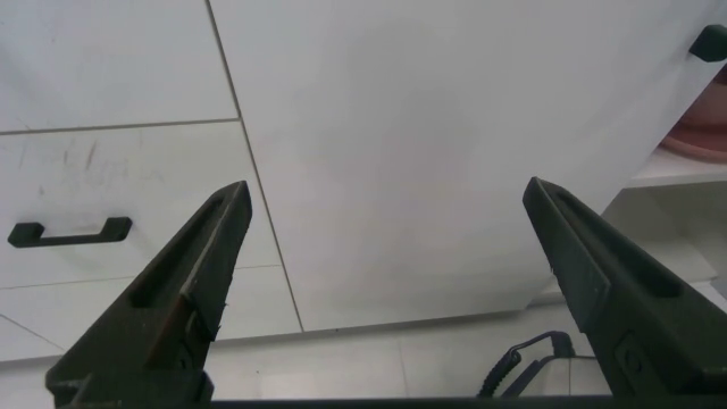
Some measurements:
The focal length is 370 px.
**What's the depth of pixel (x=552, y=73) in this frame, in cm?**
29.5

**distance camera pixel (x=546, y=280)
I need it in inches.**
24.3

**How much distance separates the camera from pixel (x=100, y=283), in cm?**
45.9

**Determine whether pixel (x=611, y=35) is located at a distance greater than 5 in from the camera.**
Yes.

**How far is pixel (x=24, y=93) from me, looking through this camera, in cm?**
26.0

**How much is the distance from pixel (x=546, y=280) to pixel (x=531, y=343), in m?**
0.177

